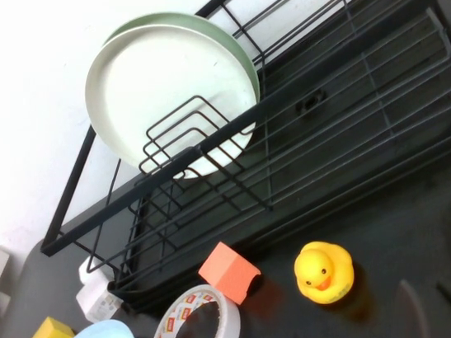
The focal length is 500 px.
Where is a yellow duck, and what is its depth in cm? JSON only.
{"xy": [322, 263], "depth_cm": 38.8}
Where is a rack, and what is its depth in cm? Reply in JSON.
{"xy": [372, 88], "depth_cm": 51.7}
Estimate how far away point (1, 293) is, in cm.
98.0
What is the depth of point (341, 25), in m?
0.625
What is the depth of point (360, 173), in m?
0.447
